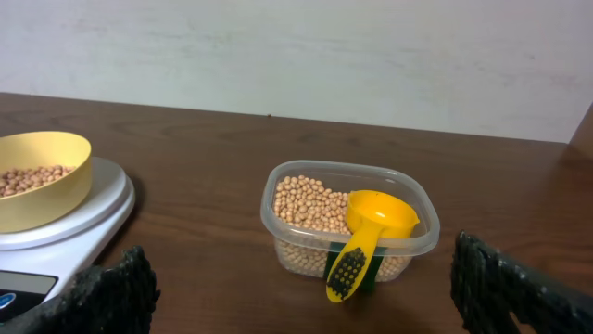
> find the forward offset of the scale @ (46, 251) from the fingertips along the tool axis
[mm]
133 mm
> How far should I advance the hand so its fingertips are level with the yellow scoop in mm?
169 mm
> Would you say the pale yellow bowl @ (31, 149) is less than 600 mm from the gripper's fingertips? Return a boolean.
true
> Left or right of the claw is the scale?
left
> lateral offset of the yellow scoop from the gripper fingers in mm?
81 mm right
